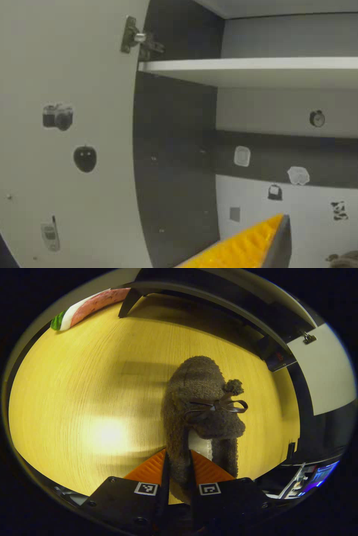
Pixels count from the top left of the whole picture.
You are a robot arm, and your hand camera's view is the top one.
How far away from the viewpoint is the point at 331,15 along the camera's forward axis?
0.49m

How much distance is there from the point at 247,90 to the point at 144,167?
0.31 metres

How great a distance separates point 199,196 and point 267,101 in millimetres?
281

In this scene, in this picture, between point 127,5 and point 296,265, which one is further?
point 296,265

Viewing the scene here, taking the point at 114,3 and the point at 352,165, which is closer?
the point at 114,3

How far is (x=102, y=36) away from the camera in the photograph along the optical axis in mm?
394

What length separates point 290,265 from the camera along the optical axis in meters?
0.58

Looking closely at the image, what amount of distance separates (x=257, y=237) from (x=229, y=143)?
551 mm

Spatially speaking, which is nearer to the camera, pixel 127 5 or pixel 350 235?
pixel 127 5

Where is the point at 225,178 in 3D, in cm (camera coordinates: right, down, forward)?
(10.5, 11.7, 68.7)

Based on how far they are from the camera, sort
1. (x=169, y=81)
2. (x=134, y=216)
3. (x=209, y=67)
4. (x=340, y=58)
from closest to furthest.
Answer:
(x=340, y=58) → (x=209, y=67) → (x=134, y=216) → (x=169, y=81)

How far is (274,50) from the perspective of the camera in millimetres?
578

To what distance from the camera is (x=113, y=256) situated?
1.391 ft

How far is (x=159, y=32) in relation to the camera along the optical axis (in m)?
0.49

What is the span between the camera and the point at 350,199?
0.51 m

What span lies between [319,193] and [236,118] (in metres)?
0.26

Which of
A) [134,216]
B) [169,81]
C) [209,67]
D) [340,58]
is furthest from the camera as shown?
[169,81]

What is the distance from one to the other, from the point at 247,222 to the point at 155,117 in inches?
14.00

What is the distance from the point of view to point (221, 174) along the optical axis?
0.69 meters

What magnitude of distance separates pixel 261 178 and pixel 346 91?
28.3 centimetres

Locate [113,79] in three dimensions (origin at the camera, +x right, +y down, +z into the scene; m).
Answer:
(-0.101, -0.082, 0.426)

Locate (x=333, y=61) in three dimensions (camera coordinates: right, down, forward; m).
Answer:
(0.164, -0.091, 0.278)

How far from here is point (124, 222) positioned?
1.482 ft
